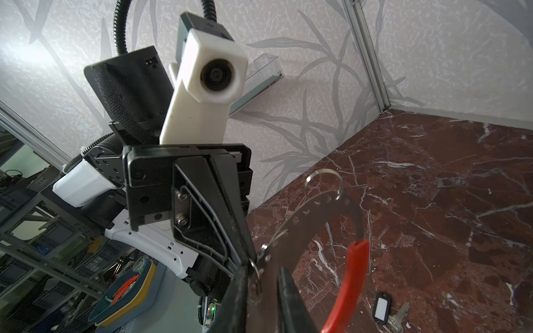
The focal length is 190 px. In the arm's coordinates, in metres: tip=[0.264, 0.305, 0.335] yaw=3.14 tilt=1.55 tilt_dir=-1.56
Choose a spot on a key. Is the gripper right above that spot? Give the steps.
Key: pixel (395, 320)
Spot straight below the gripper: (269, 287)
Gap right in the picture ~ 0.047 m
Gap up in the picture ~ 0.090 m (measured parallel to the ground, though from here the point appears below the landing spot)
Picture right, in the arm's axes = (cos(yaw), sin(yaw)) = (cos(3.14), sin(3.14)) = (-1.000, 0.002)
Picture up, in the arm's axes = (-sin(yaw), cos(yaw)) = (-0.002, -1.000)
Move = gap right * picture right + gap up * picture up = 0.047 * (-1.000, 0.002) + 0.090 * (-0.002, -1.000) = (-0.047, -0.090) m
Target = tip + move = (0.264, 0.305) + (-0.047, -0.090) = (0.217, 0.215) m
Distance to move = sqrt((-0.047)**2 + (-0.090)**2) = 0.102 m
Lined up (within 0.02 m)? 0.102 >= 0.02, so no
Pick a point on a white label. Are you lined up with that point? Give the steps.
White label: pixel (382, 302)
Spot straight below the gripper: (269, 287)
Gap right in the picture ~ 0.042 m
Gap up in the picture ~ 0.116 m (measured parallel to the ground, though from here the point appears below the landing spot)
Picture right, in the arm's axes = (cos(yaw), sin(yaw)) = (cos(3.14), sin(3.14)) = (-1.000, 0.002)
Picture up, in the arm's axes = (-sin(yaw), cos(yaw)) = (-0.002, -1.000)
Move = gap right * picture right + gap up * picture up = 0.042 * (-1.000, 0.002) + 0.116 * (-0.002, -1.000) = (-0.042, -0.116) m
Target = tip + move = (0.264, 0.305) + (-0.042, -0.116) = (0.222, 0.189) m
Distance to move = sqrt((-0.042)**2 + (-0.116)**2) = 0.123 m
Lined up (within 0.02 m)? 0.123 >= 0.02, so no
